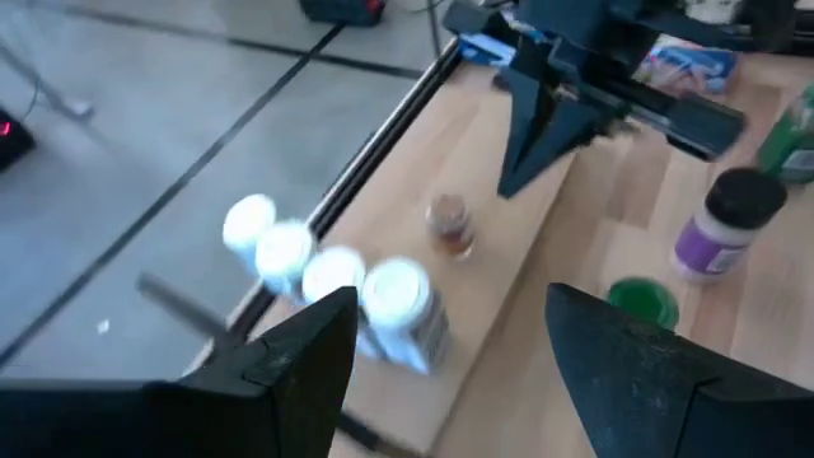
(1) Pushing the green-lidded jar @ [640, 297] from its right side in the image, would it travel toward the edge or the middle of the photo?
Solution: the middle
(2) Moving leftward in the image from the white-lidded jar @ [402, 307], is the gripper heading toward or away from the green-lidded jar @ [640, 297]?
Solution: away from
